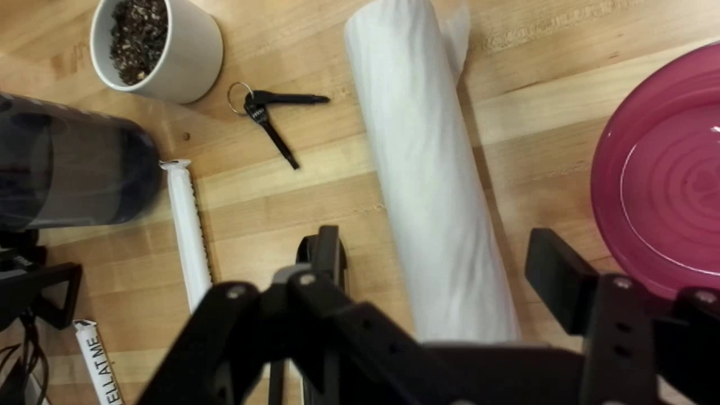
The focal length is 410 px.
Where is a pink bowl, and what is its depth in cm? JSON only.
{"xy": [656, 162], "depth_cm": 21.0}
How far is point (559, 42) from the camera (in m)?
0.234
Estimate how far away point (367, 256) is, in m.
0.280
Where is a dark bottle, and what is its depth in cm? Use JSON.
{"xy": [81, 175], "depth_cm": 28.9}
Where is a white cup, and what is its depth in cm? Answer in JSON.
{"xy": [183, 75], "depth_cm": 29.6}
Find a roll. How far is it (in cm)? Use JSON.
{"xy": [406, 57], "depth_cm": 21.7}
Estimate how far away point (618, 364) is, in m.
0.080
